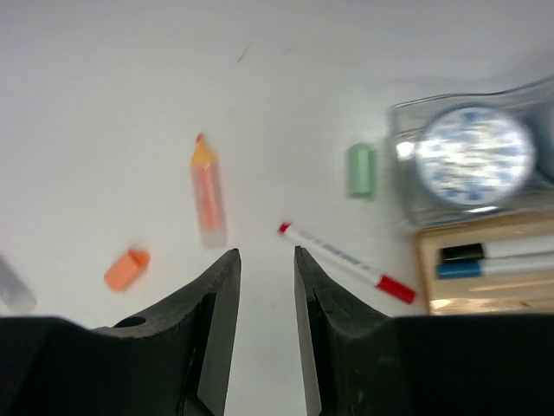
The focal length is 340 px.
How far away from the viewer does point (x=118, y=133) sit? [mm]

345 mm.

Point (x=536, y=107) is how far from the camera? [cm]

19.7 cm.

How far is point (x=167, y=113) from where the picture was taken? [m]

0.331 m.

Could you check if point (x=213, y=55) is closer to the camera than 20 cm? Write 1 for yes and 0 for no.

0

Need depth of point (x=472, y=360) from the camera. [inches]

1.2 in.

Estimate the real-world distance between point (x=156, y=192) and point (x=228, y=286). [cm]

24.4 cm.

